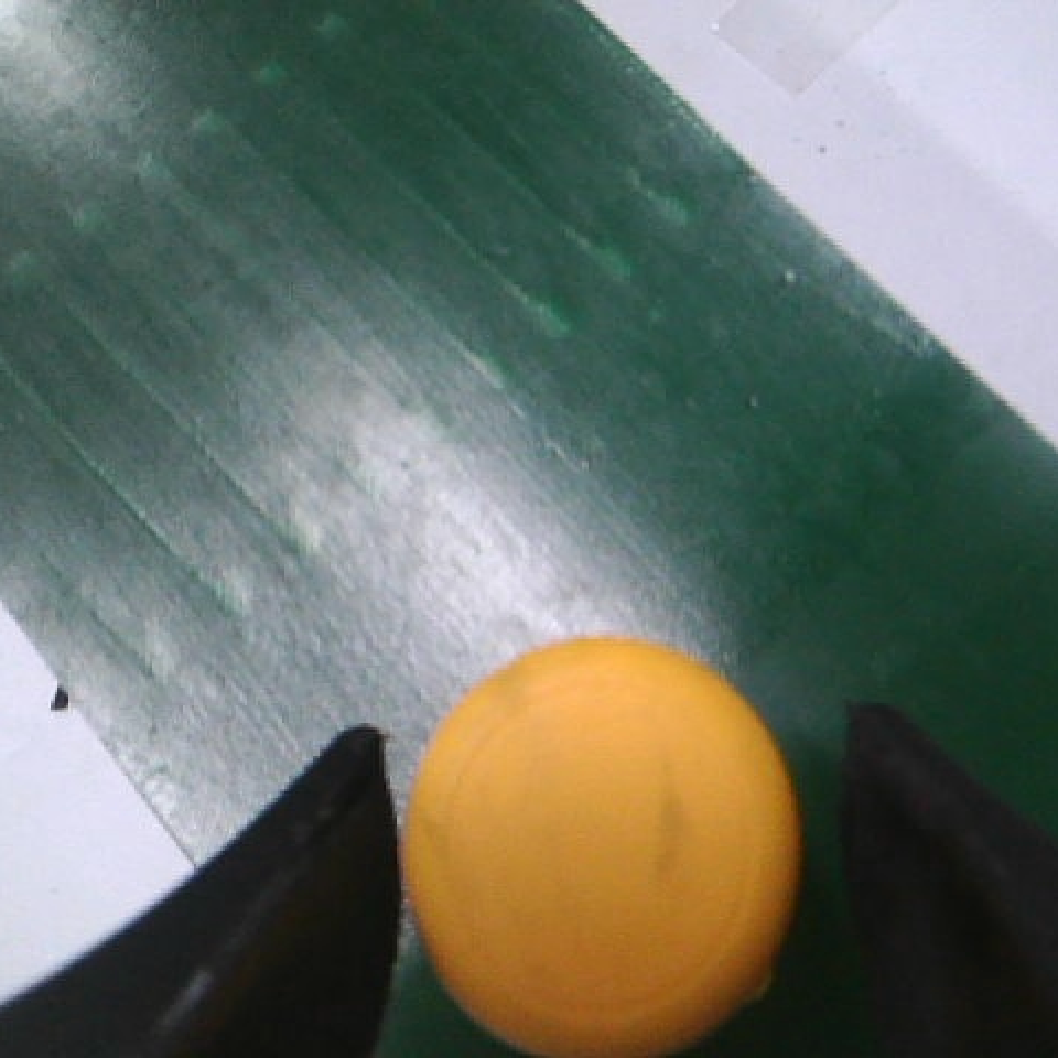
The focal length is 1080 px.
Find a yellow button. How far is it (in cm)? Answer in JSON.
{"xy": [600, 838], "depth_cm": 10.3}
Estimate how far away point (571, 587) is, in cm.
18.0
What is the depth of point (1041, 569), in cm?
17.8
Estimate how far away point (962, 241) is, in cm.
27.1
